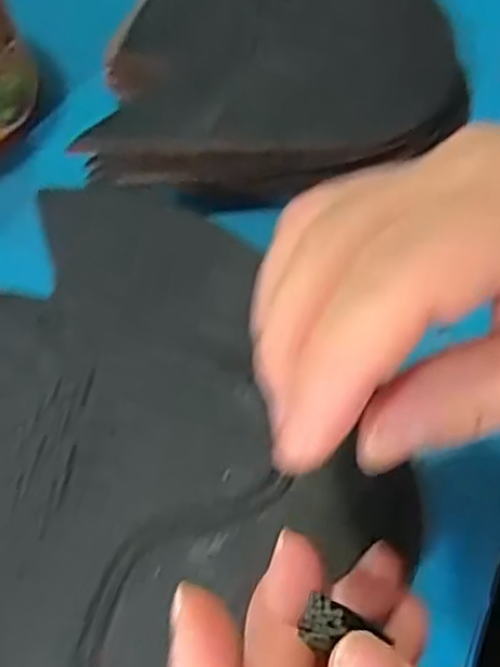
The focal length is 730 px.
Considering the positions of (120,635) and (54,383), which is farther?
(54,383)

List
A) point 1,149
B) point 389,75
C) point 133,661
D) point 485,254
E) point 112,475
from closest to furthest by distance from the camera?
point 485,254
point 133,661
point 112,475
point 389,75
point 1,149

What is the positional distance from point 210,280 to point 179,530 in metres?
0.094

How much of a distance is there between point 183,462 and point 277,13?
265 millimetres

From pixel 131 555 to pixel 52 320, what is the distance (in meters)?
0.097

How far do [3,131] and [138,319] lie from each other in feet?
0.694

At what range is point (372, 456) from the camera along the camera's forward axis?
15.9cm

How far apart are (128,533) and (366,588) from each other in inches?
3.37

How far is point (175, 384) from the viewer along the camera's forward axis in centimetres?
25.9

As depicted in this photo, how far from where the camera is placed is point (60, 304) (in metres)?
0.289

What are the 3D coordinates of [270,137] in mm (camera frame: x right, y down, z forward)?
(11, -93, 358)

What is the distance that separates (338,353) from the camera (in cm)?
14.3

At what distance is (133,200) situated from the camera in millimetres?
309

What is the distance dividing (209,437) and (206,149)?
16.8cm

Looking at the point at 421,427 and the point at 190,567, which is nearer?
the point at 421,427

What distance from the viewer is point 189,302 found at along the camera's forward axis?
27.5 centimetres

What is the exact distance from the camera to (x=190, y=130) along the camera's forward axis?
367 millimetres

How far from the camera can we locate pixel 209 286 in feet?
0.908

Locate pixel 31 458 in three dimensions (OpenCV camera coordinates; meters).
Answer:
(-0.072, 0.043, 0.255)

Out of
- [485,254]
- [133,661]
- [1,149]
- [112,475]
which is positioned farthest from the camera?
[1,149]

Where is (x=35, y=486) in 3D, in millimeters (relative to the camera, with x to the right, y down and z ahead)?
(-70, 51, 249)

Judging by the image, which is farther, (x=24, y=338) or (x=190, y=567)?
(x=24, y=338)

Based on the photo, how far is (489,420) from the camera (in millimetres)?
160
